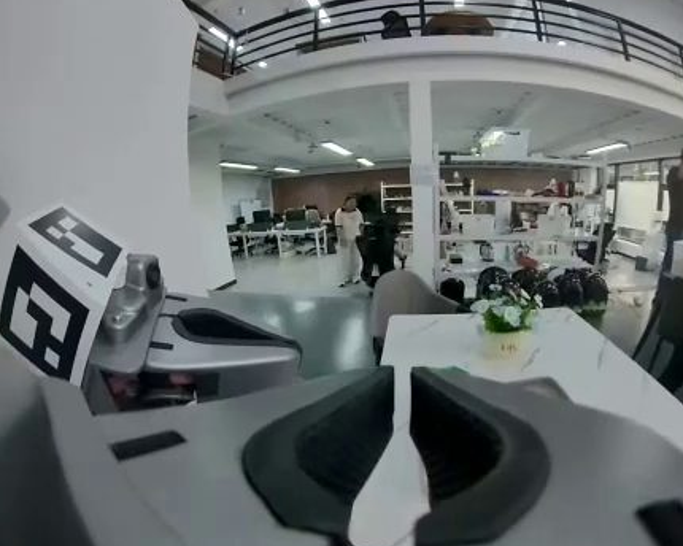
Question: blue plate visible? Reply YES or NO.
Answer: NO.

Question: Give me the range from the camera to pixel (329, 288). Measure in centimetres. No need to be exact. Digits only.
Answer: 386

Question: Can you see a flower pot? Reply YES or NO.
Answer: YES.

